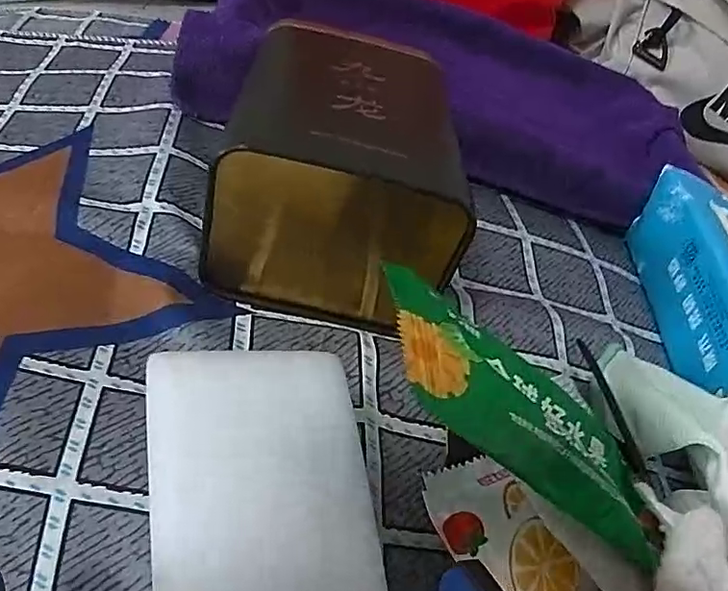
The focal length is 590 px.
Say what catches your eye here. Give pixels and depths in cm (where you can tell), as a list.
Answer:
- white foam block [266, 522]: 11.5 cm
- dark tin [338, 181]: 16.7 cm
- purple towel [511, 113]

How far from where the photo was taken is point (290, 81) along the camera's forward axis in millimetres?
196

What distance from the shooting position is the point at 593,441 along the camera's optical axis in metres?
0.163

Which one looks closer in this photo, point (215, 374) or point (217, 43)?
point (215, 374)

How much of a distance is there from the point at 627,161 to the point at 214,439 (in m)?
0.388

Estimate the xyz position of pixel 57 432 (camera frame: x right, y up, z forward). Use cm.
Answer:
(-8.4, -3.6, 14.3)

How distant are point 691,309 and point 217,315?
215 millimetres

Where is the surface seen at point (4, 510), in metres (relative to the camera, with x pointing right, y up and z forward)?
(-0.091, -0.054, 0.124)

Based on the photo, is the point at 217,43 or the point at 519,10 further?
the point at 519,10

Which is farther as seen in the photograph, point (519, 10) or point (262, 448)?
point (519, 10)

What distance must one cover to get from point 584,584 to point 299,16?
387mm

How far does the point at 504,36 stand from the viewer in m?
0.438

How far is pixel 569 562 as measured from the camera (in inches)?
5.57

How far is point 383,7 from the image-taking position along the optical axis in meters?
0.418

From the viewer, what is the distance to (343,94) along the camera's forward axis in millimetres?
196

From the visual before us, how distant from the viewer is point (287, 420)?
0.131m

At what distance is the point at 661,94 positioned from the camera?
463 millimetres

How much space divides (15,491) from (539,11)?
1.599ft
